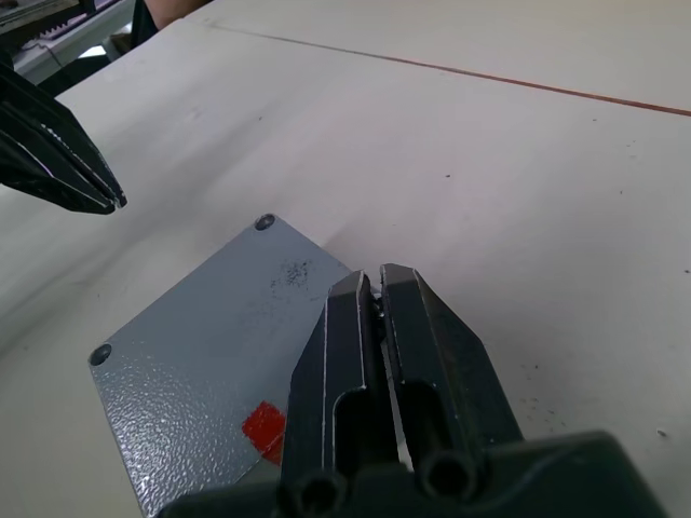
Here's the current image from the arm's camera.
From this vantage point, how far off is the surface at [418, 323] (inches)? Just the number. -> 2.8
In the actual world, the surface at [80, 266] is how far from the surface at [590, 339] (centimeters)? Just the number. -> 23.3
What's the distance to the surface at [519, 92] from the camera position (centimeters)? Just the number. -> 22.3
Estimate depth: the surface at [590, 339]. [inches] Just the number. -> 5.1
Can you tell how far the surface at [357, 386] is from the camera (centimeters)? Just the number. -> 6.4
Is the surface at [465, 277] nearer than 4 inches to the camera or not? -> no
